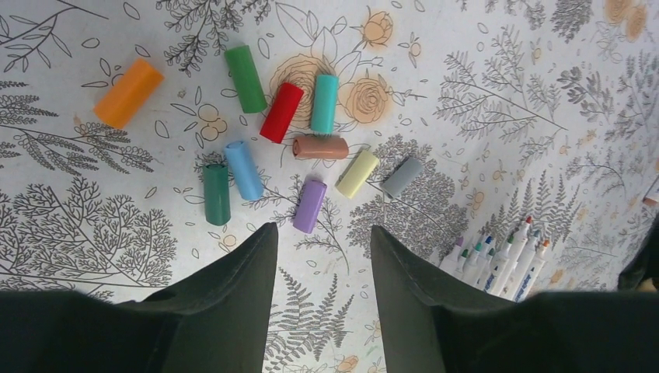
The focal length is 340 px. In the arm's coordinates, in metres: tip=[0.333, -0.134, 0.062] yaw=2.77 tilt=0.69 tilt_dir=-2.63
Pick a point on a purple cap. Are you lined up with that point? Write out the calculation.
Purple cap: pixel (314, 189)
Spot straight below the gripper: (283, 192)
Error right in the image ≈ 0.015 m
Error up in the image ≈ 0.003 m
Image right, in the arm's axes = (cos(yaw), sin(yaw)) = (cos(2.77), sin(2.77)) = (-0.932, 0.363)
Image up, in the arm's axes = (-sin(yaw), cos(yaw)) = (-0.363, -0.932)
Move = error right × image right + error up × image up = 0.015 × (-0.932, 0.363) + 0.003 × (-0.363, -0.932) = (-0.015, 0.003) m
New position = tip + move = (0.333, -0.134) + (-0.015, 0.003) = (0.318, -0.131) m
Length of the move = √((-0.015)² + 0.003²) = 0.015 m
Lined up (within 0.02 m)? 0.015 < 0.02, so yes
